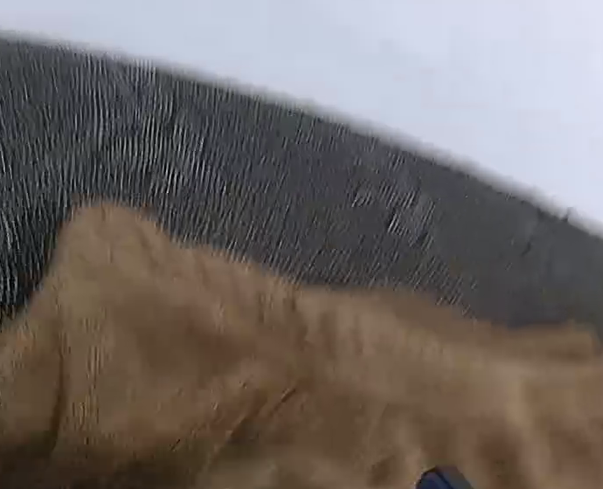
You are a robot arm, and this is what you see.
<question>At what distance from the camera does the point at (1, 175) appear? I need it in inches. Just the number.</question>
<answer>7.3</answer>
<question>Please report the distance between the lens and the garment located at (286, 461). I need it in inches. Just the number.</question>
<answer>6.1</answer>
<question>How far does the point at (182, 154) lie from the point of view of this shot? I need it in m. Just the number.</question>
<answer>0.240</answer>
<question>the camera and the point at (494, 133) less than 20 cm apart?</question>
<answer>No</answer>
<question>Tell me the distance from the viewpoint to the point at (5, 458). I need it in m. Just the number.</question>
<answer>0.118</answer>
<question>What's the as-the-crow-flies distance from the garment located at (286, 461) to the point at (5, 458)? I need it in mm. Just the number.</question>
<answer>83</answer>
